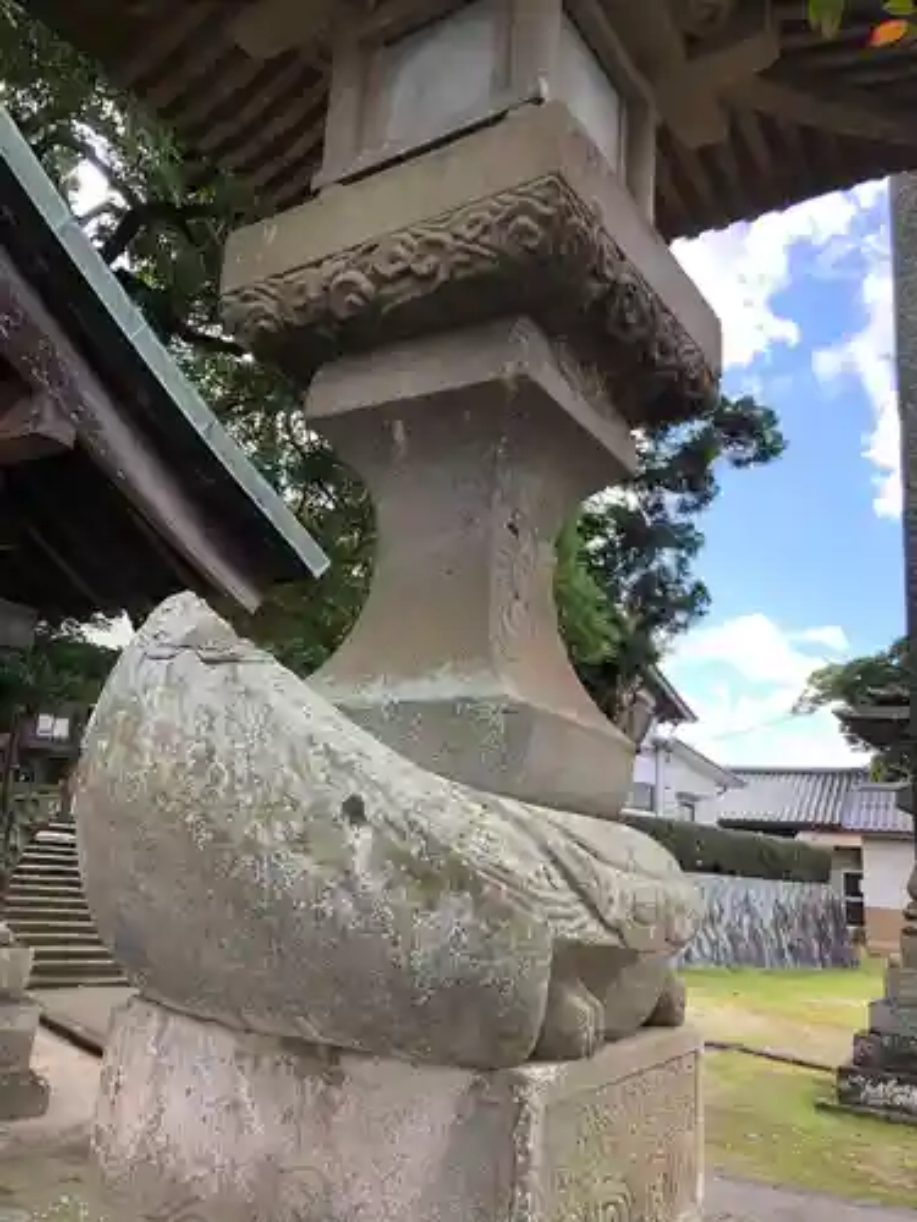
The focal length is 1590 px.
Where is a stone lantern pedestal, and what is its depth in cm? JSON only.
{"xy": [478, 426], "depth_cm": 284.9}
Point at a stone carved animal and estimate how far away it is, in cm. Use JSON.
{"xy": [350, 873], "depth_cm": 233.4}
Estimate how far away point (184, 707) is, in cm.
248.1
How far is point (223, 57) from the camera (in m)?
3.413
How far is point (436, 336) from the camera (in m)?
2.877
